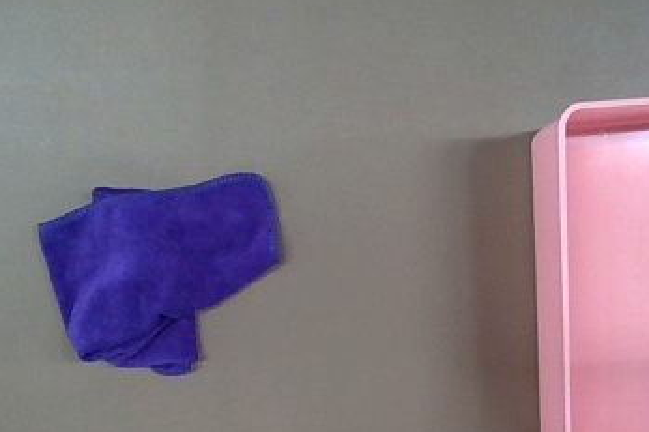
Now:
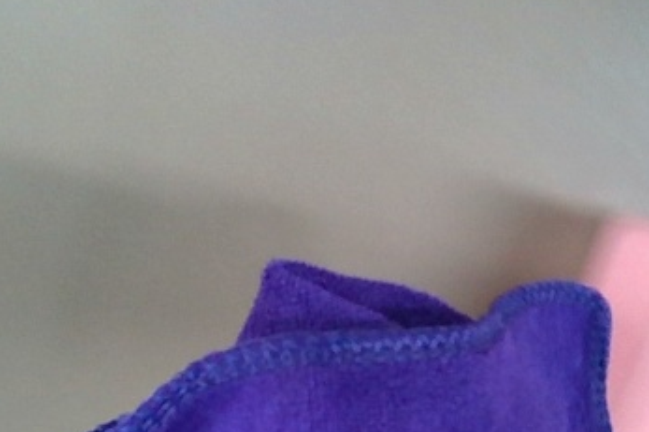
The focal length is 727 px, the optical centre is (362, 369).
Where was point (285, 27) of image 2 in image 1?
[297, 101]
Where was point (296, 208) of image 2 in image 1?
[339, 201]
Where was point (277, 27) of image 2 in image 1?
[293, 102]
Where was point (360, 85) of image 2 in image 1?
[350, 116]
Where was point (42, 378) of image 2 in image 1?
[225, 359]
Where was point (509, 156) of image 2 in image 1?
[455, 121]
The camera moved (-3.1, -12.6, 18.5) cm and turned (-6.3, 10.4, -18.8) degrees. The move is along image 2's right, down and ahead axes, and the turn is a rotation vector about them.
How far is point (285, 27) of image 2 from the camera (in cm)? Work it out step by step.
In image 1: (297, 101)
Lens distortion: small
Without the rotation = (297, 101) rotated by (6.3, -10.4, 18.8) degrees = (268, -30)
Parallax in y = -30 - 27 = -57 px
Pixels from centre = -30 - 369 = -399 px
Depth = (focal length · move down - pixels from centre · move ahead) / parallax = (727 · (-12.6) - (-399) · 18.5) / (-57) = (-9160.2 - (-7381.5)) / (-57) = -1778.7 / (-57) = 31.2 cm
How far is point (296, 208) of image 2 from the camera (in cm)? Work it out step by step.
In image 1: (339, 201)
Lens distortion: small
Without the rotation = (339, 201) rotated by (6.3, -10.4, 18.8) degrees = (276, 92)
Parallax in y = 92 - 208 = -116 px
Pixels from centre = 92 - 369 = -277 px
Depth = (focal length · move down - pixels from centre · move ahead) / parallax = (727 · (-12.6) - (-277) · 18.5) / (-116) = (-9160.2 - (-5124.5)) / (-116) = -4035.7 / (-116) = 34.8 cm
